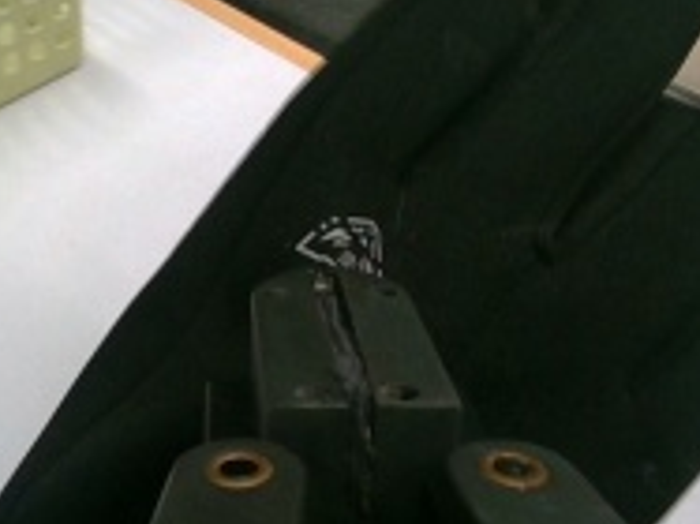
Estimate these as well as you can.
1. In this photo, does pixel (65, 140) lie less than 20 centimeters from the point the shot was taken from? Write 1 for yes and 0 for no.
0
2. In this photo, does pixel (185, 114) lie less than 90 centimeters from the point the shot was taken from? Write 1 for yes and 0 for no.
1
3. In this photo, does pixel (114, 159) lie less than 50 centimeters from the point the shot was taken from? Write 1 for yes and 0 for no.
1
4. In this photo, does pixel (54, 46) lie less than 60 centimeters from the point the shot was taken from? Write 1 for yes and 0 for no.
1
5. In this photo, does pixel (170, 5) lie less than 66 centimeters from the point the shot was taken from? Write 1 for yes and 0 for no.
1
6. In this photo, does pixel (260, 39) lie less than 20 centimeters from the point the shot was taken from? Write 1 for yes and 0 for no.
0
7. Estimate how far from the lens pixel (174, 43) is. I need it in centimetres.
42.1 centimeters
